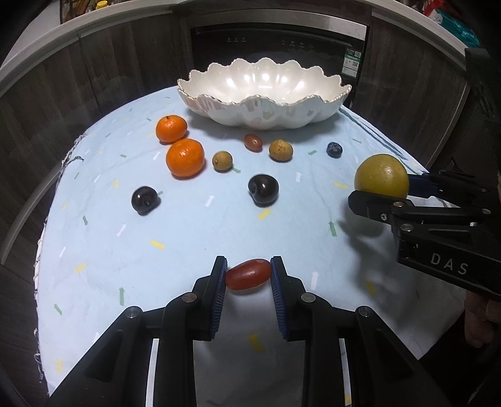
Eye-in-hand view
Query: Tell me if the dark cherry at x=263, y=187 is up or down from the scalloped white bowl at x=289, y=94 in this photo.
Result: down
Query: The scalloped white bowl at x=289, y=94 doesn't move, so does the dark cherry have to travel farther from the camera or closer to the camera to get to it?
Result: farther
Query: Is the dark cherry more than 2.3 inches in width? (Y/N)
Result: N
